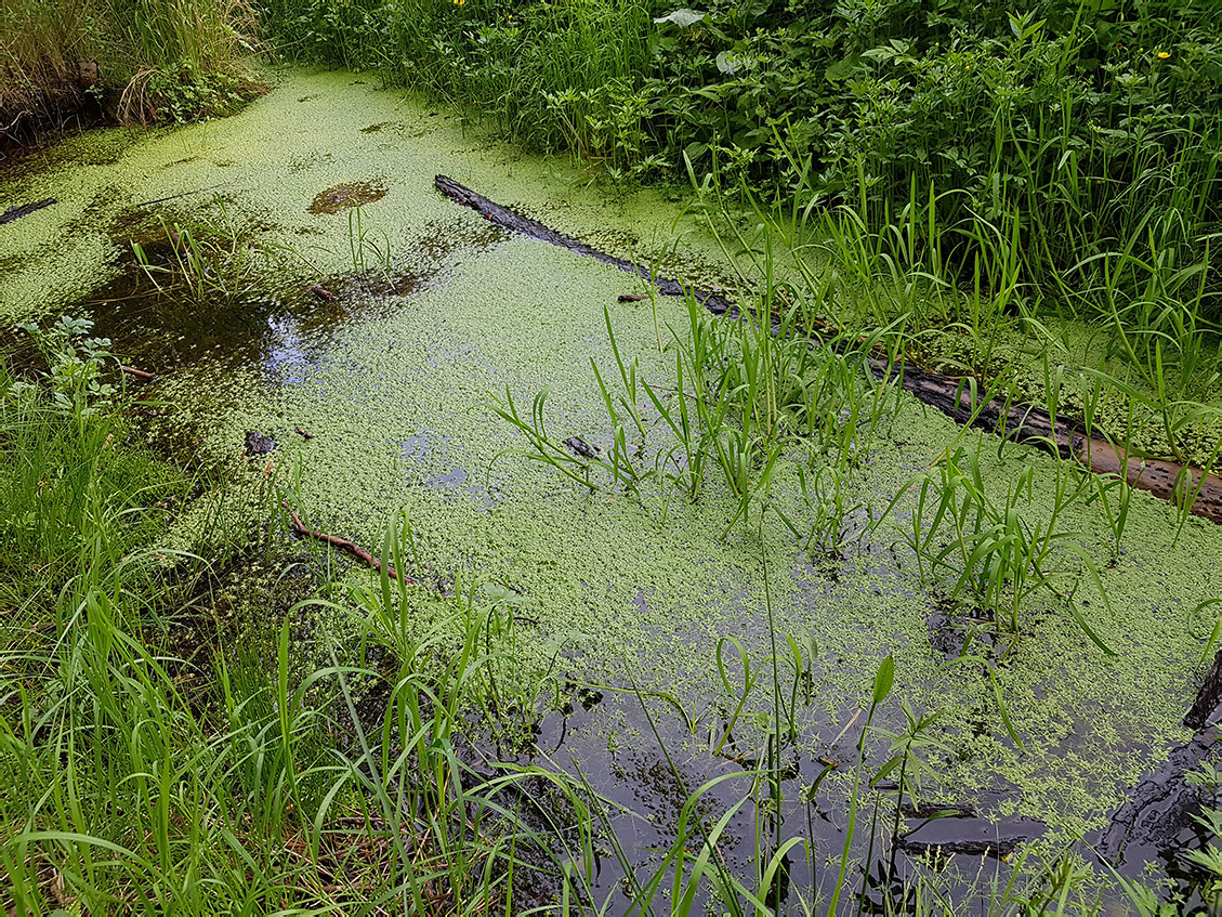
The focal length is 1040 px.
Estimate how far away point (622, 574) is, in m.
2.417
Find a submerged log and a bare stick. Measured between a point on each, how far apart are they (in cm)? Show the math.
Submerged log: at (572, 244), depth ≈ 372.2 cm
Bare stick: at (346, 547), depth ≈ 256.1 cm
Gap across the image ≈ 111.6 cm
Depth gap = 372.2 - 256.1 = 116.1 cm
Total distance = sqrt(gap across the image^2 + depth gap^2) = sqrt(111.6^2 + 116.1^2) = 161.0 cm
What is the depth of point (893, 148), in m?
3.116
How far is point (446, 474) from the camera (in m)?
2.751
